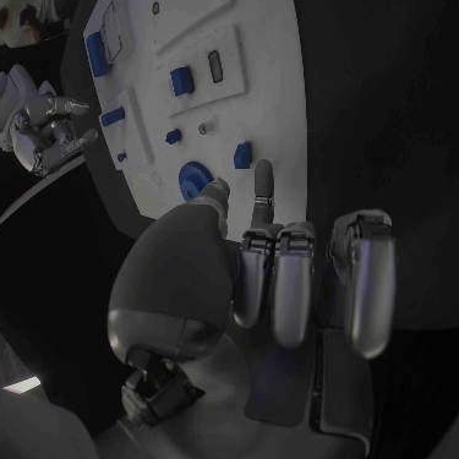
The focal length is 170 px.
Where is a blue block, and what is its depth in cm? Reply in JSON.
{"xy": [182, 78], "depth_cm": 14.2}
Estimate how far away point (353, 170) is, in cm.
13.1
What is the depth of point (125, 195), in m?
0.406
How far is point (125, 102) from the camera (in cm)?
21.2
